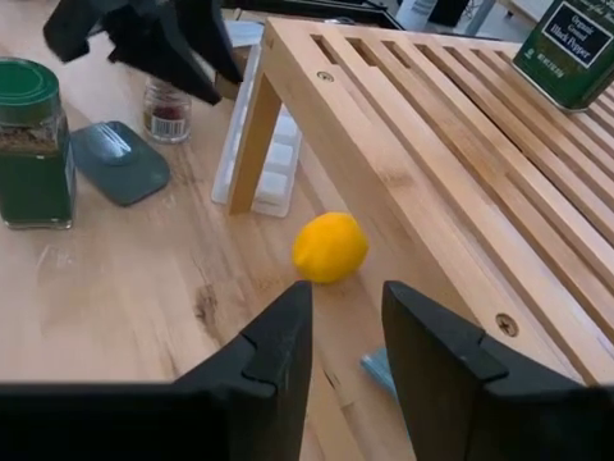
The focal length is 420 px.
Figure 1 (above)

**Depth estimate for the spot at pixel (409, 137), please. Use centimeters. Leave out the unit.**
19.6

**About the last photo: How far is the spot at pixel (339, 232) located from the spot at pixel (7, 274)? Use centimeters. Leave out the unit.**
22.6

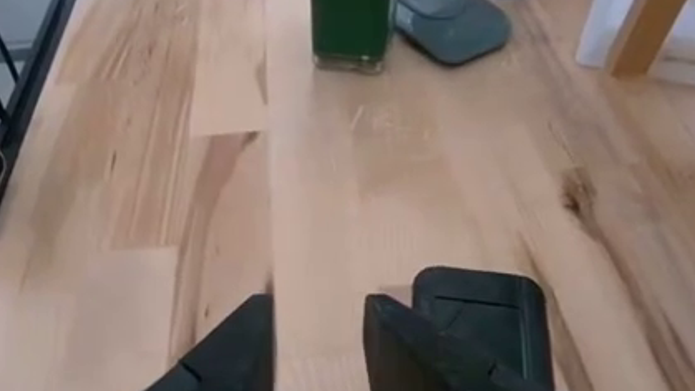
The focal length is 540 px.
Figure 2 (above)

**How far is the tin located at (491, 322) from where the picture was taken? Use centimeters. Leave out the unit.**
13.1

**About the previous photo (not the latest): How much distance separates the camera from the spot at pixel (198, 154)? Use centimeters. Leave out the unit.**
39.0

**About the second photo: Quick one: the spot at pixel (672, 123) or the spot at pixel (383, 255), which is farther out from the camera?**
spot at pixel (672, 123)

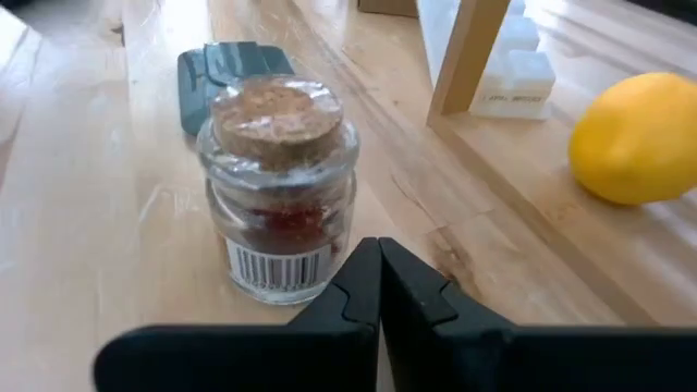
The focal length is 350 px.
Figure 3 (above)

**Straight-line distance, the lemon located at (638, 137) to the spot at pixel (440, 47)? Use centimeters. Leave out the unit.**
11.3

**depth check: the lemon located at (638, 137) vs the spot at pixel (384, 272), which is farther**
lemon located at (638, 137)

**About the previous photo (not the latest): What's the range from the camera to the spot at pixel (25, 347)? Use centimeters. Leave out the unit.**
21.0

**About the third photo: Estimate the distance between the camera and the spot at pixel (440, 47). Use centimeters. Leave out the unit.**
20.6

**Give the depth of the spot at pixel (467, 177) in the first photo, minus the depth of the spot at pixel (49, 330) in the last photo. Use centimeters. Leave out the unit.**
9.5

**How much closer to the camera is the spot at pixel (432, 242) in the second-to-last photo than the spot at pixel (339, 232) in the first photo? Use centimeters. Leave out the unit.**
6.3

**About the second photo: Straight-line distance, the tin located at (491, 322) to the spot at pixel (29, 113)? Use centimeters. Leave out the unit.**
29.5

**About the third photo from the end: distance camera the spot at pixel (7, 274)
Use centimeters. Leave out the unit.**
27.1

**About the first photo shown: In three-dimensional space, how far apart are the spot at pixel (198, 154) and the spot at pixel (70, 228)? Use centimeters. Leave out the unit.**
13.1

